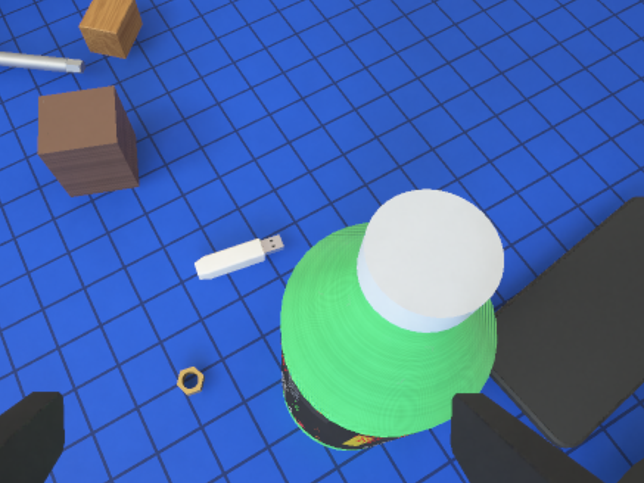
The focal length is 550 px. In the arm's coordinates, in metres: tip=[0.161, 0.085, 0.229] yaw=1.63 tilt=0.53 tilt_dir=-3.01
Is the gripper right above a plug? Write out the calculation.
Plug: at (236, 256)
Where the gripper would land: (274, 453)
Offset right in the picture ≈ -0.021 m
Offset up in the picture ≈ 0.103 m
Picture right, in the arm's axes = (cos(yaw), sin(yaw)) = (cos(1.63), sin(1.63)) = (-0.059, 0.998)
Picture up, in the arm's axes = (-sin(yaw), cos(yaw)) = (-0.998, -0.059)
Move = offset right × picture right + offset up × picture up = -0.021 × (-0.059, 0.998) + 0.103 × (-0.998, -0.059) = (-0.102, -0.027) m
Target = tip + move = (0.161, 0.085) + (-0.102, -0.027) = (0.059, 0.058) m
Length of the move = √((-0.102)² + (-0.027)²) = 0.106 m
Lined up (within 0.02 m)? 0.106 ≥ 0.02, so no
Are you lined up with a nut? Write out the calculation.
Nut: at (184, 374)
Where the gripper would land: (274, 453)
Offset right in the picture ≈ -0.048 m
Offset up in the picture ≈ 0.039 m
Picture right, in the arm's axes = (cos(yaw), sin(yaw)) = (cos(1.63), sin(1.63)) = (-0.059, 0.998)
Picture up, in the arm's axes = (-sin(yaw), cos(yaw)) = (-0.998, -0.059)
Move = offset right × picture right + offset up × picture up = -0.048 × (-0.059, 0.998) + 0.039 × (-0.998, -0.059) = (-0.036, -0.050) m
Target = tip + move = (0.161, 0.085) + (-0.036, -0.050) = (0.125, 0.035) m
Length of the move = √((-0.036)² + (-0.050)²) = 0.062 m
Lined up (within 0.02 m)? 0.062 ≥ 0.02, so no
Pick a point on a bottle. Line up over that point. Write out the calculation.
Bottle: at (413, 287)
Where the gripper would land: (274, 453)
Offset right in the picture ≈ 0.033 m
Offset up in the picture ≈ 0.026 m
Picture right, in the arm's axes = (cos(yaw), sin(yaw)) = (cos(1.63), sin(1.63)) = (-0.059, 0.998)
Picture up, in the arm's axes = (-sin(yaw), cos(yaw)) = (-0.998, -0.059)
Move = offset right × picture right + offset up × picture up = 0.033 × (-0.059, 0.998) + 0.026 × (-0.998, -0.059) = (-0.028, 0.031) m
Target = tip + move = (0.161, 0.085) + (-0.028, 0.031) = (0.133, 0.116) m
Length of the move = √((-0.028)² + 0.031²) = 0.042 m
Lined up to begin with (within 0.02 m)? 0.042 ≥ 0.02, so no
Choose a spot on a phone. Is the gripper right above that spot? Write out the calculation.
Phone: at (606, 318)
Where the gripper would land: (274, 453)
Offset right in the picture ≈ 0.179 m
Offset up in the picture ≈ 0.068 m
Picture right, in the arm's axes = (cos(yaw), sin(yaw)) = (cos(1.63), sin(1.63)) = (-0.059, 0.998)
Picture up, in the arm's axes = (-sin(yaw), cos(yaw)) = (-0.998, -0.059)
Move = offset right × picture right + offset up × picture up = 0.179 × (-0.059, 0.998) + 0.068 × (-0.998, -0.059) = (-0.078, 0.175) m
Target = tip + move = (0.161, 0.085) + (-0.078, 0.175) = (0.083, 0.260) m
Length of the move = √((-0.078)² + 0.175²) = 0.192 m
Lined up (within 0.02 m)? 0.192 ≥ 0.02, so no
